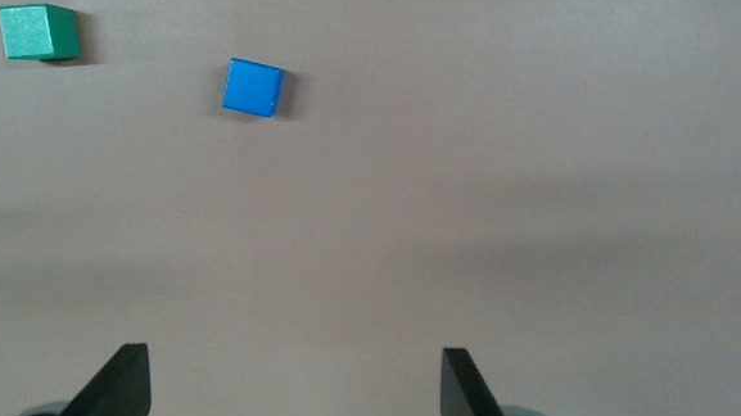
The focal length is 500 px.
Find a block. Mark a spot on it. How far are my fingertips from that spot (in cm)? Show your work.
Where the fingertips would meet: pixel (300, 360), depth ~ 16.4 cm
Block: pixel (37, 30), depth ~ 48.2 cm
Ahead = object depth - fingertip depth = 48.2 - 16.4 = 31.8 cm
Right of the fingertips ~ -27.8 cm
Down from the fingertips ~ -20.6 cm
Straight-line distance = sqrt(ahead**2 + right**2 + down**2) = sqrt(31.8**2 + (-27.8)**2 + (-20.6)**2) = 47.0 cm
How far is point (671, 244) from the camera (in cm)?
56.5
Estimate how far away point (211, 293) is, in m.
0.58
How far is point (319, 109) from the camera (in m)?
0.54
